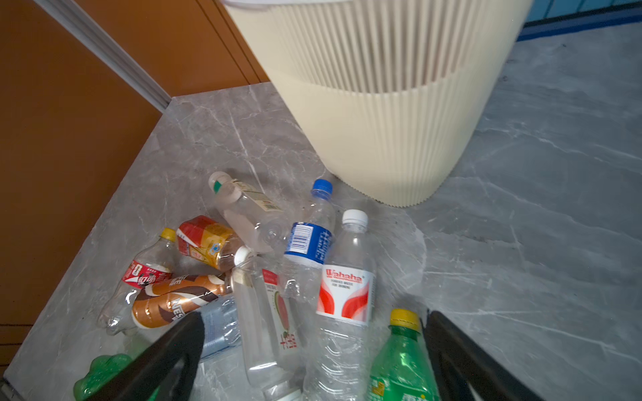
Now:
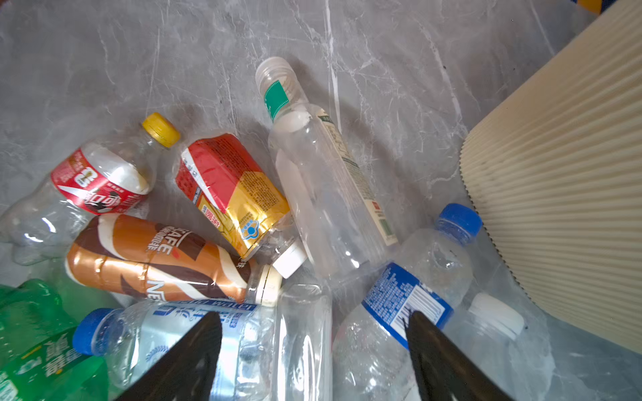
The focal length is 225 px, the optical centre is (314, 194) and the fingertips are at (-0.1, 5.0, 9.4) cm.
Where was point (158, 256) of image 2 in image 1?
[175, 286]
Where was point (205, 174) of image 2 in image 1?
[188, 234]
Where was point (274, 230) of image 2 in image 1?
[226, 242]
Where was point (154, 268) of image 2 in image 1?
[173, 293]
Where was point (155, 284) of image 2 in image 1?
[176, 303]
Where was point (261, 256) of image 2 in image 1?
[227, 263]
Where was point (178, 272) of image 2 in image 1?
[186, 290]
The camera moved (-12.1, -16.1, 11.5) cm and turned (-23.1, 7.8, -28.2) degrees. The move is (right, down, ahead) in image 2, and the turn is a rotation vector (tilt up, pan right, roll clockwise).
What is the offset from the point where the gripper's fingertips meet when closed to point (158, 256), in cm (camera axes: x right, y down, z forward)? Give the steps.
In image 1: (175, 286)
Lens distortion: small
Corrected for the turn = (175, 286) rotated by (23.1, -7.8, 28.2) degrees = (125, 109)
Disparity in y = 109 - 256 = -147 px
Pixels from centre = 109 - 194 = -85 px
Depth = (focal length * move down - pixels from centre * move ahead) / disparity = (225 * (-16.1) - (-85) * 11.5) / (-147) = (-3622.5 - (-977.5)) / (-147) = -2645 / (-147) = 18.0 cm
Right of the camera: about -12.4 cm
Down from the camera: about 4.7 cm
From the fingertips = (right, down, depth) - fingertips = (-12.4, 4.7, 18.0) - (-0.1, 5.0, 9.4) = (-12.3, -0.3, 8.6) cm
Between the fingers? no
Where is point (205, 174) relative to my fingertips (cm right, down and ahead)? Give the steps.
In image 1: (188, 234)
Lens distortion: small
Corrected for the turn = (188, 234) rotated by (23.1, -7.8, 28.2) degrees = (153, 60)
Disparity in y = 60 - 174 = -114 px
Pixels from centre = 60 - 194 = -134 px
Depth = (focal length * move down - pixels from centre * move ahead) / disparity = (225 * (-16.1) - (-134) * 11.5) / (-114) = (-3622.5 - (-1541)) / (-114) = -2081.5 / (-114) = 18.3 cm
Right of the camera = (x - centre x) * depth / focal length = (205 - 314) * 18.3 / 225 = -8.9 cm
Down from the camera = (y - centre y) * depth / focal length = (174 - 194) * 18.3 / 225 = -1.6 cm
From the fingertips = (right, down, depth) - fingertips = (-8.9, -1.6, 18.3) - (-0.1, 5.0, 9.4) = (-8.8, -6.6, 8.9) cm
Between the fingers? no
